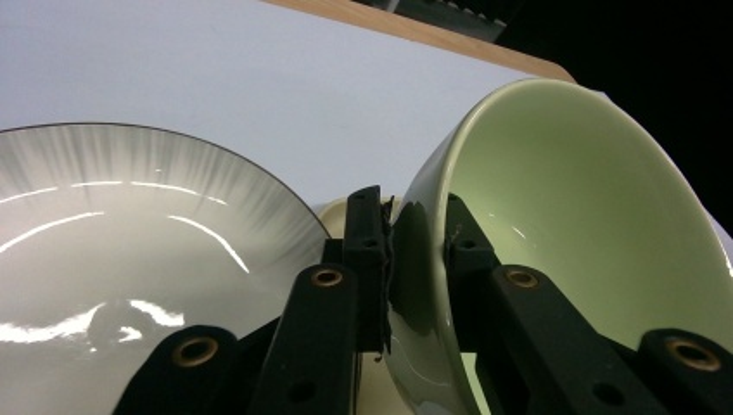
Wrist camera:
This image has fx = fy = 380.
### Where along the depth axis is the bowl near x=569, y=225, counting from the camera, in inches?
About 7.2 in.

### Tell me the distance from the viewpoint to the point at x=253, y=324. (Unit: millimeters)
169 mm, roughly.

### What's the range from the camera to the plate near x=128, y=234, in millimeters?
Its depth is about 168 mm.

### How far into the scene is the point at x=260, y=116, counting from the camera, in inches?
About 10.0 in from the camera.

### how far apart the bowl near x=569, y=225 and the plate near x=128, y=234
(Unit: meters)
approx 0.207 m

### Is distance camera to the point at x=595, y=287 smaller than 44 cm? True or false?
True.

